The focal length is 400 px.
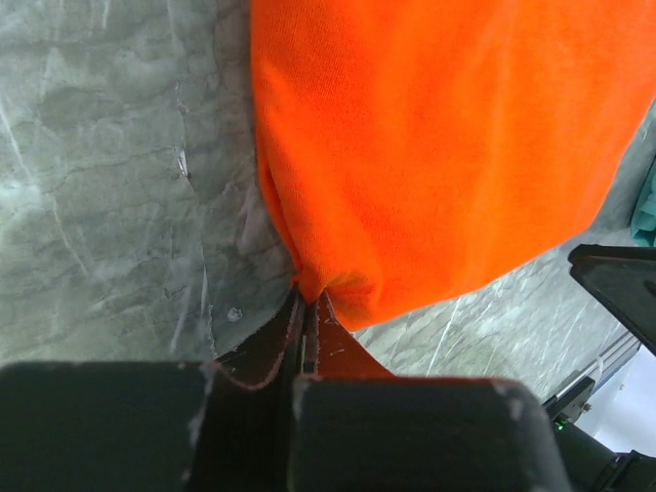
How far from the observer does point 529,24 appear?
151mm

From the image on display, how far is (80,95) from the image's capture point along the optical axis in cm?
9.0

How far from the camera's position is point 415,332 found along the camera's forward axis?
0.214 metres

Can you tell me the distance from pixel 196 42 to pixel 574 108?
16.6 cm

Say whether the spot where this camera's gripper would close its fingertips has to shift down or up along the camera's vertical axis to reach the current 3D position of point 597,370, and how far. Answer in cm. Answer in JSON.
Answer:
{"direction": "down", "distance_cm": 13.8}

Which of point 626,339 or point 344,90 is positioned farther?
point 626,339

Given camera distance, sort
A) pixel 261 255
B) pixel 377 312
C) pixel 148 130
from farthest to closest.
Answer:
1. pixel 377 312
2. pixel 261 255
3. pixel 148 130

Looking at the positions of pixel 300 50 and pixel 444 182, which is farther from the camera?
pixel 444 182

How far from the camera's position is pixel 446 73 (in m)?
0.136

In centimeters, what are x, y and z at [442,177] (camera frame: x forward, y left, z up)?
(15.2, -4.4, 2.7)

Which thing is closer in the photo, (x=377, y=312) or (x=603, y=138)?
(x=377, y=312)

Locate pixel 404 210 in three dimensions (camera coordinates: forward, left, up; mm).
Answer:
(148, -29, 14)

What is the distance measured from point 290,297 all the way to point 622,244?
37.3cm

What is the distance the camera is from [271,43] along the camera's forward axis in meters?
0.106

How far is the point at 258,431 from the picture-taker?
0.053 meters

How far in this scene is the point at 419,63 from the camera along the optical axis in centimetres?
13.0

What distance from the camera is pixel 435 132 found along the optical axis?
5.65 inches

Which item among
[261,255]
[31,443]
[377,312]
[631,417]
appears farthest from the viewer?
[631,417]

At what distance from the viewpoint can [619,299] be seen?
0.718 feet

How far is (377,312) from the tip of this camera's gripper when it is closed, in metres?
0.028

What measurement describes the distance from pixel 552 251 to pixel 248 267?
23.3 cm

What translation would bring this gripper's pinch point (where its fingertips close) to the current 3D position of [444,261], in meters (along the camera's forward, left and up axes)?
(0.016, -0.054, 0.012)

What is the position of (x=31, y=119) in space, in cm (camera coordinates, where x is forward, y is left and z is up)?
(8.6, 6.4, 2.8)

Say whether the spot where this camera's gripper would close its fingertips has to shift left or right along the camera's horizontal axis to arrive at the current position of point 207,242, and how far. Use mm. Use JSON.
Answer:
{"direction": "left", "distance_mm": 30}

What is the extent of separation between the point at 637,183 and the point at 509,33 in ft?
0.857

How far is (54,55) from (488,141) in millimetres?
141

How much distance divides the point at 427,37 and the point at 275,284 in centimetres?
9.7
